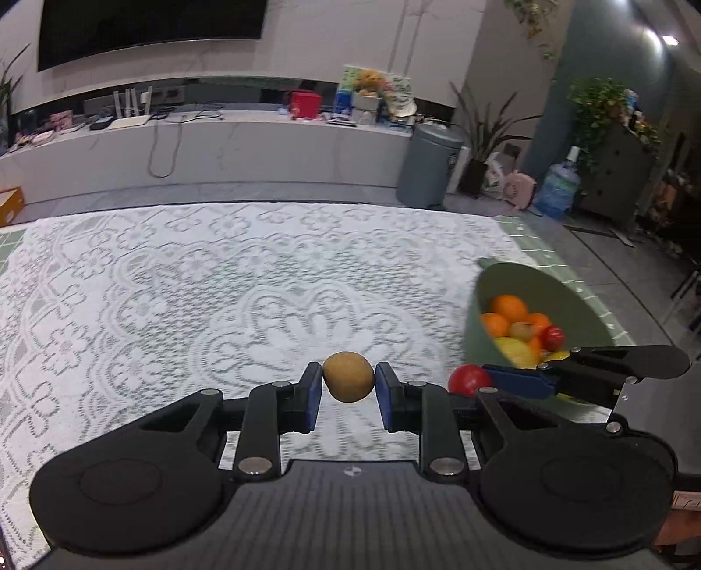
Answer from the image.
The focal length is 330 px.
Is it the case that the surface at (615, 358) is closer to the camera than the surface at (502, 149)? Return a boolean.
True
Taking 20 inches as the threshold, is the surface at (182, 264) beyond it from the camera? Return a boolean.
False
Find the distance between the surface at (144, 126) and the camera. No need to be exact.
43 inches
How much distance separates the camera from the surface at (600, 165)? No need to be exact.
77 inches
